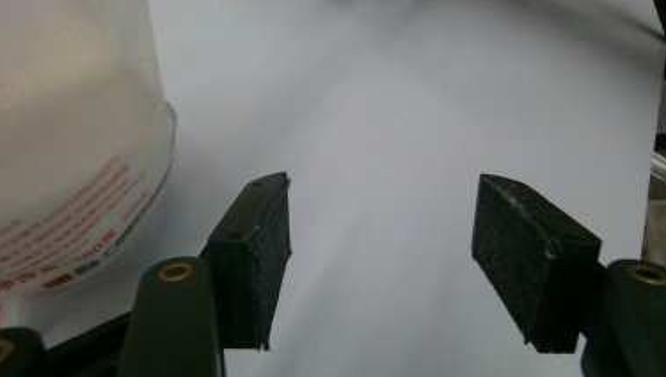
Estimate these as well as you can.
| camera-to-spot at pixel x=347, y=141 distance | 22.0 centimetres |
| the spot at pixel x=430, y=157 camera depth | 22.7 centimetres |
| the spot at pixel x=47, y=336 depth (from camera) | 15.1 centimetres |
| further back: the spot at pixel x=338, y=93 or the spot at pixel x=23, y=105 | the spot at pixel x=338, y=93 |
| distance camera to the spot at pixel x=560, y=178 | 24.1 centimetres |
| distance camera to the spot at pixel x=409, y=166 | 22.2 centimetres |
